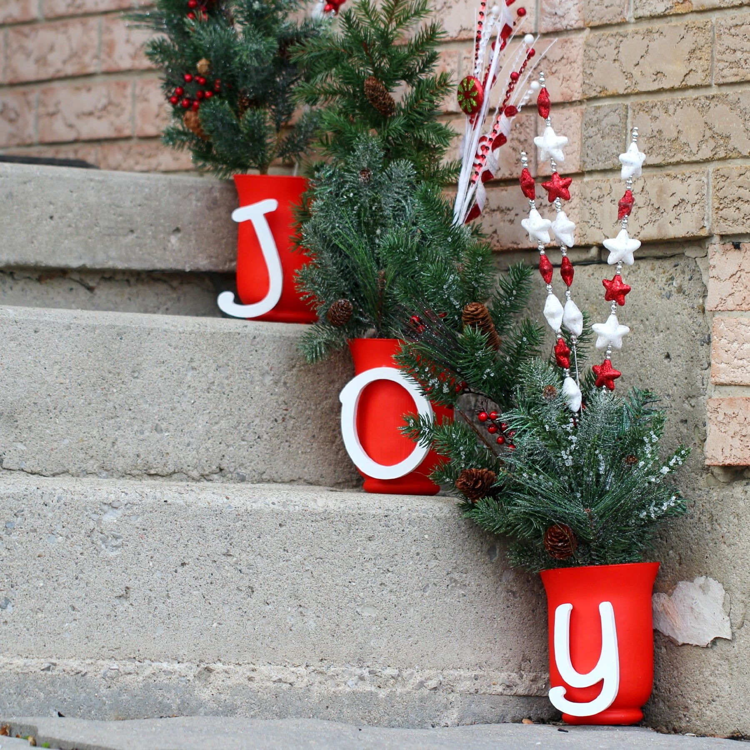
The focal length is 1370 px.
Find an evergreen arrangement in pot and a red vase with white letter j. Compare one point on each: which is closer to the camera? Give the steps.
Evergreen arrangement in pot: at (561, 461), depth ≈ 158.3 cm
Red vase with white letter j: at (267, 251), depth ≈ 189.3 cm
Comparison: 158.3 < 189.3
Closer: evergreen arrangement in pot
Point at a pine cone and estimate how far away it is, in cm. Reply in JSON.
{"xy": [481, 322], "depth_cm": 163.1}
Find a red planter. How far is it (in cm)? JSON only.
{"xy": [593, 634], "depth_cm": 157.2}
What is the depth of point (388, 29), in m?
1.822
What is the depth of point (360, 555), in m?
1.605
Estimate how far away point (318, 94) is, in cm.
184.5
